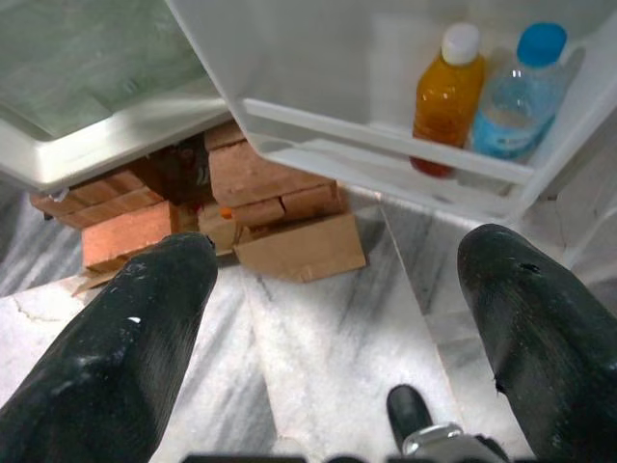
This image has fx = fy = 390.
Estimate the white cap near 461,38's real width, not how big it looks in the image.
Options: 0.028 m | 0.014 m
Answer: 0.028 m
